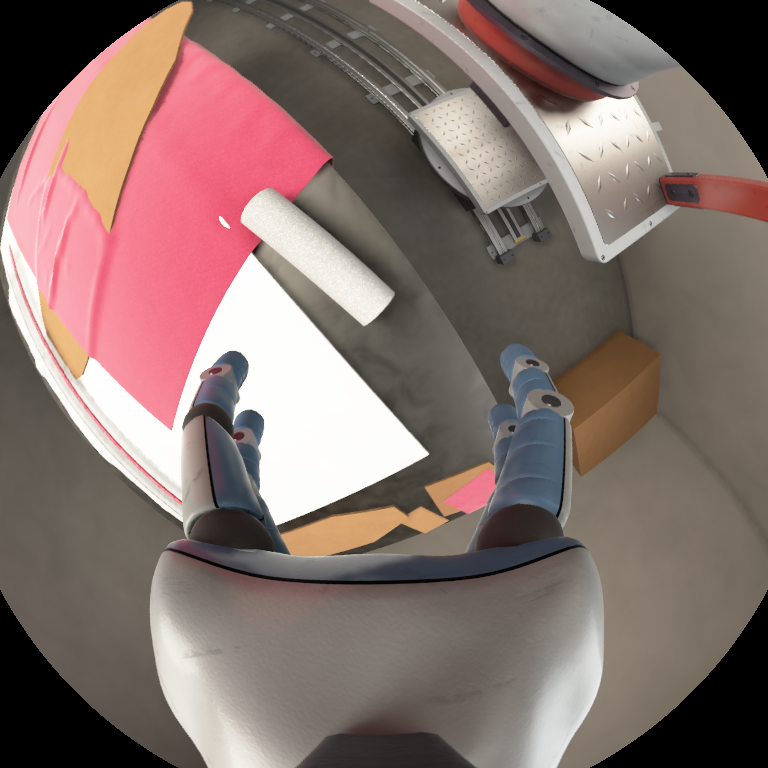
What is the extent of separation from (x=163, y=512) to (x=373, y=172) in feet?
4.764

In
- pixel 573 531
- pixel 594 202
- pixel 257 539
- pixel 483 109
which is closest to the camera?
pixel 257 539

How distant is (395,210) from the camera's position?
2.794 feet

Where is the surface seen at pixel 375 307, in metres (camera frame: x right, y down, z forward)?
(-0.009, -0.084, 0.281)

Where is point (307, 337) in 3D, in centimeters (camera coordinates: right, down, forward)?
(-10.4, -6.3, 34.3)

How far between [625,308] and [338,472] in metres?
1.710

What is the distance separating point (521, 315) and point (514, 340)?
0.411 ft

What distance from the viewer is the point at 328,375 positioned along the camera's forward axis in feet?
1.220

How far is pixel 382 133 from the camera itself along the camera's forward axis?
2.244ft

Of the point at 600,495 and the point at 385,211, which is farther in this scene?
the point at 600,495

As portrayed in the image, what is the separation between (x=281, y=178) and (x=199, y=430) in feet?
1.104

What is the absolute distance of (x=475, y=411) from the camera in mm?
423

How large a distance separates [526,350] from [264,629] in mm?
135

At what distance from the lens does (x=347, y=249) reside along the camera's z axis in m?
0.272

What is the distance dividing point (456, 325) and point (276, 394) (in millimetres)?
893

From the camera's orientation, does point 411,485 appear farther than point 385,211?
No

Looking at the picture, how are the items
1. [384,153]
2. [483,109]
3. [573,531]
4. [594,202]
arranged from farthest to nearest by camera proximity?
[573,531], [384,153], [483,109], [594,202]

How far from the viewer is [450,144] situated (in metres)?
0.519

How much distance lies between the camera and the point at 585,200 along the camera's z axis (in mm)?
131

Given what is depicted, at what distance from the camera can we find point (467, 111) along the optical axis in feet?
1.486

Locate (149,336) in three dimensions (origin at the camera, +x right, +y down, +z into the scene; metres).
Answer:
(-0.404, -0.082, 0.320)

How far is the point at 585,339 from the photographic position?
1125 mm

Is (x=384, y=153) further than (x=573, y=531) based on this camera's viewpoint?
No
